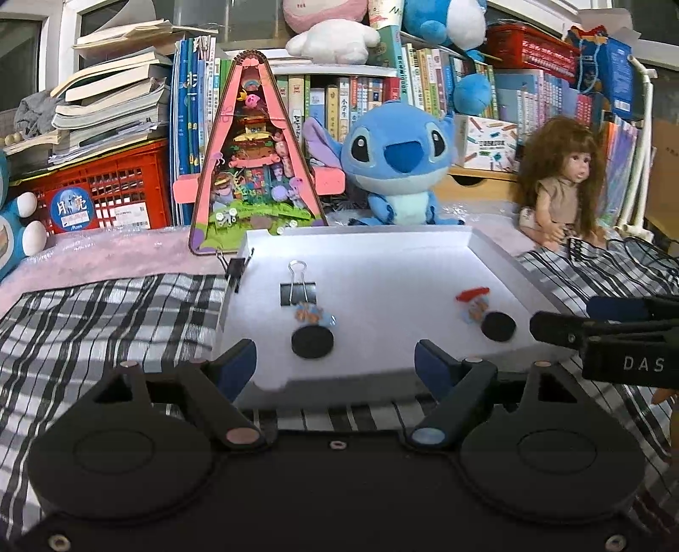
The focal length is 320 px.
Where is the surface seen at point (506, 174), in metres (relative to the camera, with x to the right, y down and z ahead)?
(0.315, -0.175, 0.516)

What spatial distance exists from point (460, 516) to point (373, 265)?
0.320 m

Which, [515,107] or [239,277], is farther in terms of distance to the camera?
[515,107]

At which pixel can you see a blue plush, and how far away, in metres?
[399,165], 0.360 metres

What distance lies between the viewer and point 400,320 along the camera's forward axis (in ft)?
0.900

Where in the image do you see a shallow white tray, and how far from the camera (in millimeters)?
(360, 230), 382 millimeters

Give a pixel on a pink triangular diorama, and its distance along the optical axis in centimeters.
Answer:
(255, 170), 36.1 centimeters

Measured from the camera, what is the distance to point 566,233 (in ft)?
1.507

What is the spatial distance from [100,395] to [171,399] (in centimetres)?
2.2

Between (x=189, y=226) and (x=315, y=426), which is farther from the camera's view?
(x=189, y=226)

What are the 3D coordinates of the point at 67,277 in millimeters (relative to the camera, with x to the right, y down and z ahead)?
(-348, 13, 297)

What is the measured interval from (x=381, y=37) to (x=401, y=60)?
0.062m

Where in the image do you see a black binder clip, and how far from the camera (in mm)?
[297,291], 290 mm

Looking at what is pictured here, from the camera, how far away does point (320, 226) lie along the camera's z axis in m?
0.374

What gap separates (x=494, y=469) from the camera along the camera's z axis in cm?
4.5

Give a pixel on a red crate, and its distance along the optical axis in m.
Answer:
[105, 191], 0.387 m

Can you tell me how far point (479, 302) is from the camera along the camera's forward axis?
281 millimetres

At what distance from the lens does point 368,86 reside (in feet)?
1.472

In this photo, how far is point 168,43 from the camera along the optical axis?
35.2cm

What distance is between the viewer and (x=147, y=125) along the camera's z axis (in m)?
0.342

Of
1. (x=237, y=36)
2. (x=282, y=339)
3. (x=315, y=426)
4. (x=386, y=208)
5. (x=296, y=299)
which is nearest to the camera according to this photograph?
(x=315, y=426)

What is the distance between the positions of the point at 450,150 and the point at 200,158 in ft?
1.169
